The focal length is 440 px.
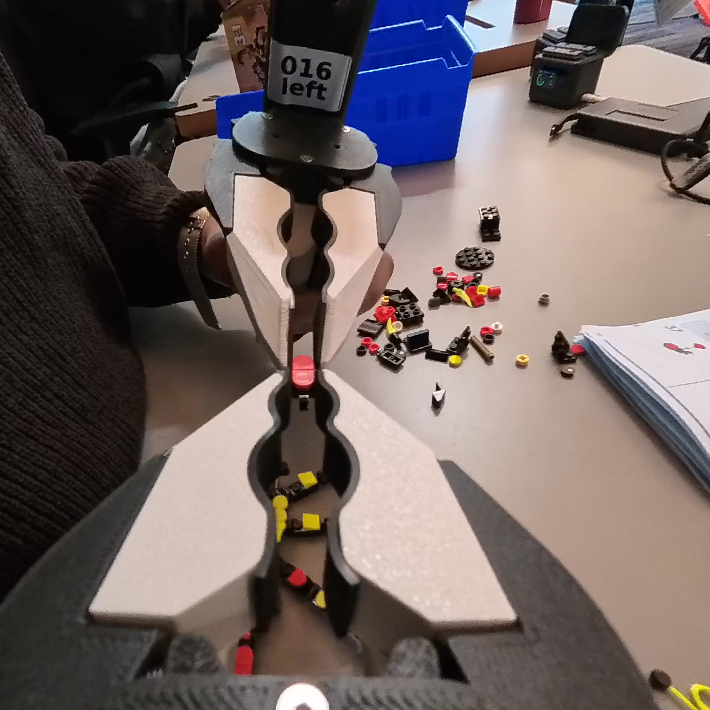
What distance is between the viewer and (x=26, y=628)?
0.171 feet

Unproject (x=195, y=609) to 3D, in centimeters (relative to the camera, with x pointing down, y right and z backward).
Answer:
(3.8, -2.4, -5.8)

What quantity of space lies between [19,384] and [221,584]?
6.81 inches

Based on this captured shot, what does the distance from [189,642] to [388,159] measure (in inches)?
23.20

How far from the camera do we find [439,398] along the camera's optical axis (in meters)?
0.285

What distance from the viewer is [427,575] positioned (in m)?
0.068

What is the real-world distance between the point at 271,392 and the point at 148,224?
0.888 ft

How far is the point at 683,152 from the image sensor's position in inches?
20.32

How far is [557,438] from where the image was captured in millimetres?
266

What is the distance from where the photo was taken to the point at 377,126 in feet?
1.794

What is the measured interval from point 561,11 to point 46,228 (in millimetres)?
1051

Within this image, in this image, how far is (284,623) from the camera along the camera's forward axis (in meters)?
0.194

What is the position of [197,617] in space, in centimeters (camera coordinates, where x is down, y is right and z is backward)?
(3.9, -2.3, -5.8)

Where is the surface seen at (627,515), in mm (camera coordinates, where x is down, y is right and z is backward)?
(83, 135, -228)

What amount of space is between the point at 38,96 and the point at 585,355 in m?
1.137

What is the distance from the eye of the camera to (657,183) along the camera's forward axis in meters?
0.481

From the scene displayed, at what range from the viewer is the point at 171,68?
36.43 inches
